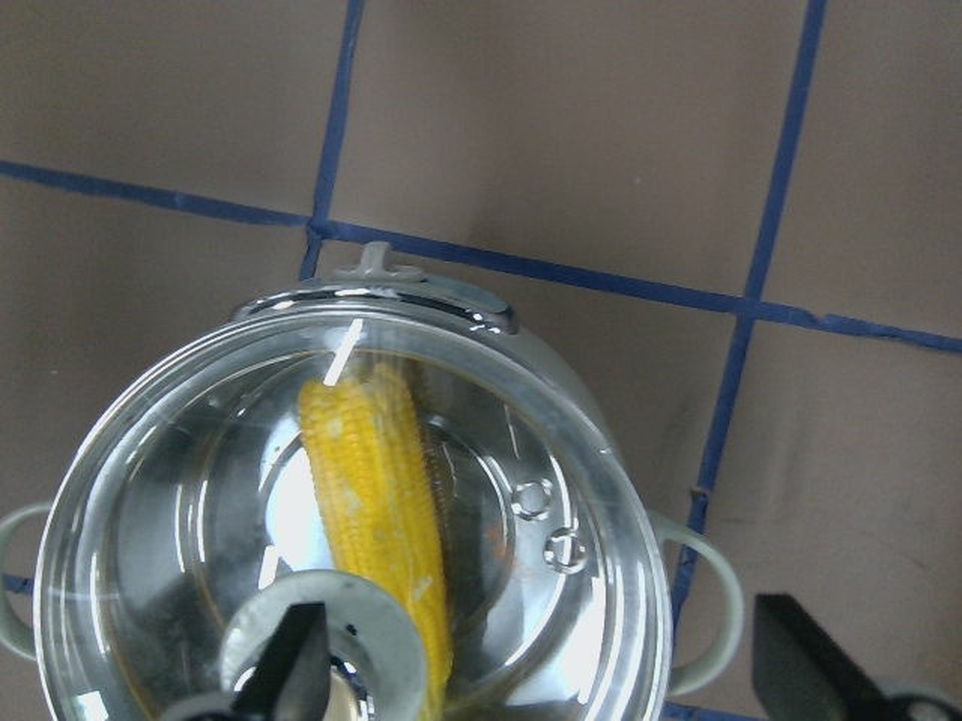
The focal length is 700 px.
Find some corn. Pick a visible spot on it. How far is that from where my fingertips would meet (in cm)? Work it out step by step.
Where the fingertips would meet: at (535, 612), depth ≈ 16.0 cm
Corn: at (358, 424), depth ≈ 30.1 cm
Ahead = object depth - fingertip depth = 30.1 - 16.0 = 14.1 cm
Right of the fingertips ≈ -6.6 cm
Down from the fingertips ≈ -3.0 cm
Distance = sqrt(ahead^2 + right^2 + down^2) = sqrt(14.1^2 + (-6.6)^2 + (-3.0)^2) = 15.9 cm
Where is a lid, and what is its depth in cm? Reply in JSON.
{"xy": [355, 454], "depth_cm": 30.2}
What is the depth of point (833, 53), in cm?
36.6
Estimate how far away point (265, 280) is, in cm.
38.9
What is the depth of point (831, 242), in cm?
37.7
